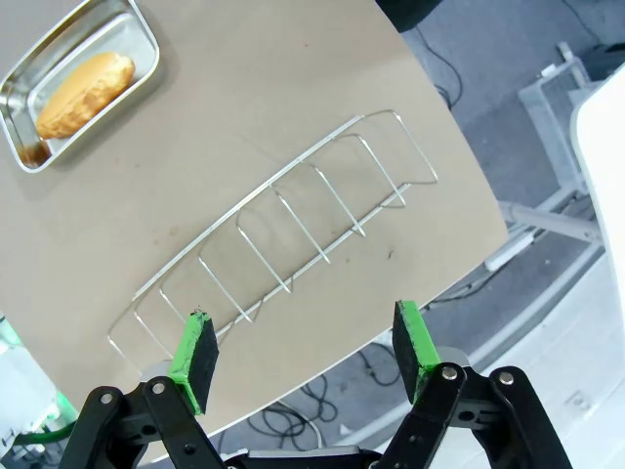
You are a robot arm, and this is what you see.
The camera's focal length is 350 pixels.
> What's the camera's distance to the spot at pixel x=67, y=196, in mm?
331 mm
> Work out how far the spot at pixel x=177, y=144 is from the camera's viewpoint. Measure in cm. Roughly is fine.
34 cm
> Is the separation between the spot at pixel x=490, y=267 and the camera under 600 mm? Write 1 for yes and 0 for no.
0
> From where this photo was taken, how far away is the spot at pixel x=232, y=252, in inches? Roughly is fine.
14 in
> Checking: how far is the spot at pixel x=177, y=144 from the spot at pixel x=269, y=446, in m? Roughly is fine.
1.09 m
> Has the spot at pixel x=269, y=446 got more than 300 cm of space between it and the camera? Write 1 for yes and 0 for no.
0
